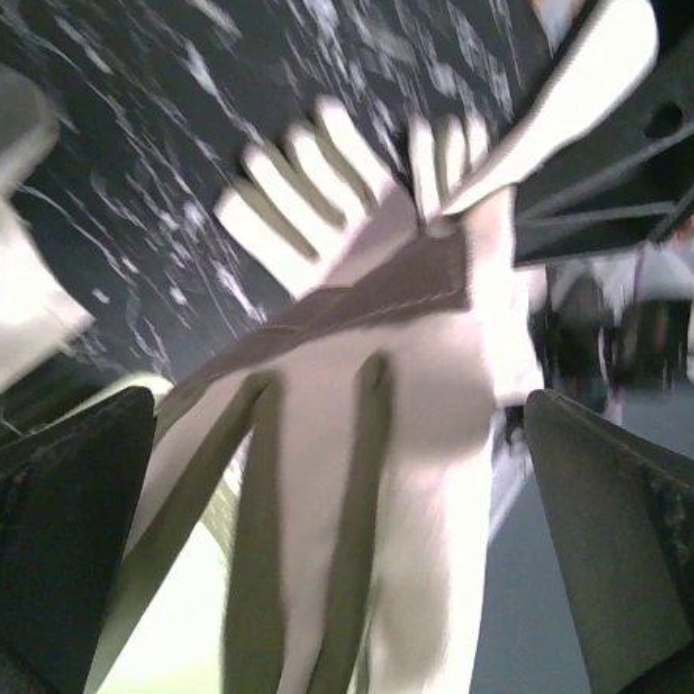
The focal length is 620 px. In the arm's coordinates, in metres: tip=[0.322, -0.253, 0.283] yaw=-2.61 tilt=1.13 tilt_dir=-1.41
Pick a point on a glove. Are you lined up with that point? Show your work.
Glove: at (354, 414)
Spot straight below the gripper: (338, 401)
Gap right in the picture: about -0.002 m
Gap up in the picture: about -0.003 m
Picture right, in the arm's axes = (cos(yaw), sin(yaw)) = (cos(-2.61), sin(-2.61)) = (-0.862, -0.507)
Picture up, in the arm's axes = (-sin(yaw), cos(yaw)) = (0.507, -0.862)
Move = gap right * picture right + gap up * picture up = -0.002 * (-0.862, -0.507) + (-0.003) * (0.507, -0.862) = (0.000, 0.004) m
New position = tip + move = (0.322, -0.253) + (0.000, 0.004) = (0.322, -0.249) m
Length of the move = sqrt(0.000^2 + 0.004^2) = 0.004 m
Lined up (within 0.02 m)? 0.004 < 0.02, so yes
